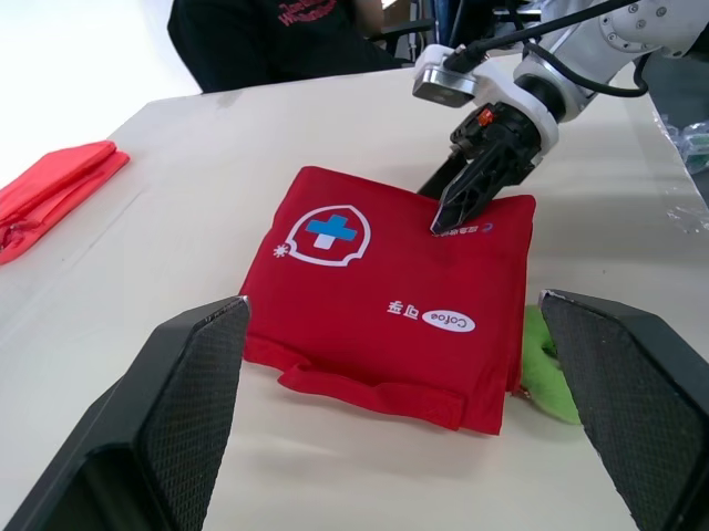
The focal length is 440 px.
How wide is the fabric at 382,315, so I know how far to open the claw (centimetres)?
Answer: 17.0 cm
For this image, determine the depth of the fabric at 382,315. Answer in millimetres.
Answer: That's 257 mm.
